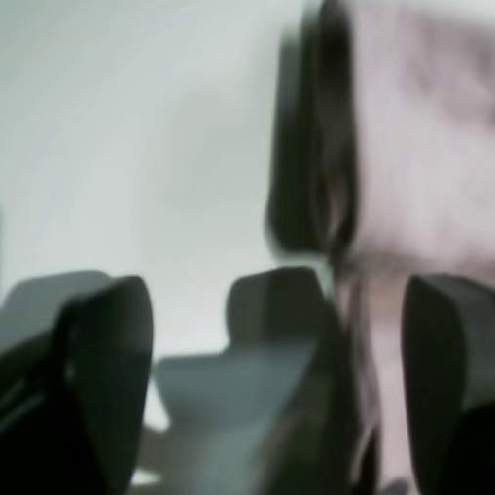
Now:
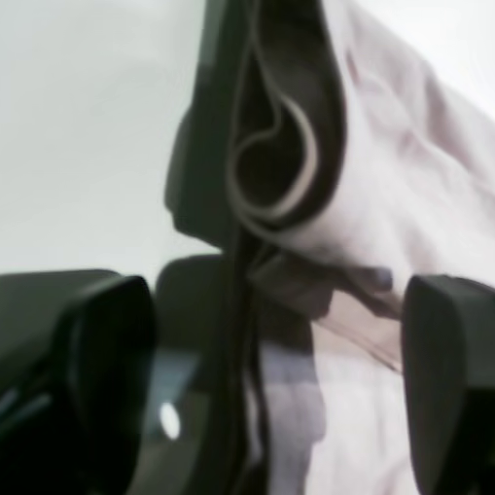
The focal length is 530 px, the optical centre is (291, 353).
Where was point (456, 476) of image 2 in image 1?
on the gripper
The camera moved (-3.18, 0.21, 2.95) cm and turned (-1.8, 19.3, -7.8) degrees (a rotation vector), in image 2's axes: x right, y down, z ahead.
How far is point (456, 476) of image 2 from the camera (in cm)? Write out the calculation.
Match in image 1: it moves with the camera, so can't triangulate
Depth ≈ 8.2 cm
